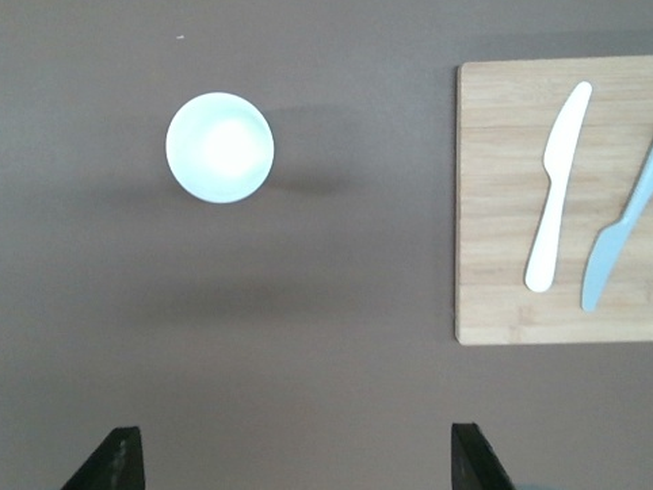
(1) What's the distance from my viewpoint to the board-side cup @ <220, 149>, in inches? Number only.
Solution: 15.3
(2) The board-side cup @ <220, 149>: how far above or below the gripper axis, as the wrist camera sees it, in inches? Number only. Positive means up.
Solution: 4.0
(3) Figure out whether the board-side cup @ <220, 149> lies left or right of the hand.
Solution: left
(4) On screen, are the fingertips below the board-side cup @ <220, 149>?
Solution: yes
